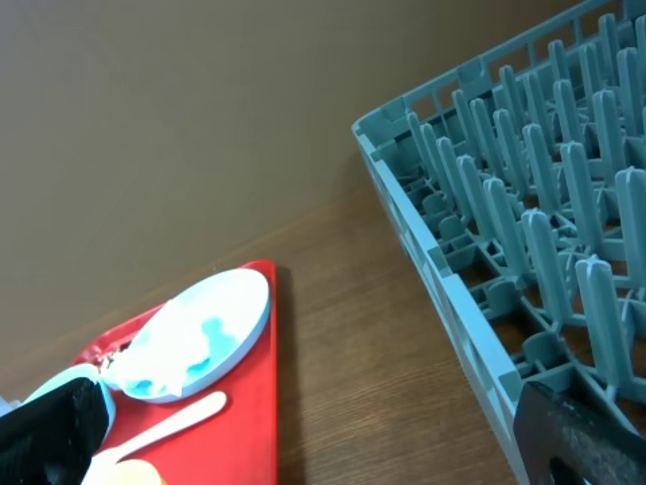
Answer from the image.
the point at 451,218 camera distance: 384 millimetres
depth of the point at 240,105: 552 millimetres
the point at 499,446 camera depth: 244 millimetres
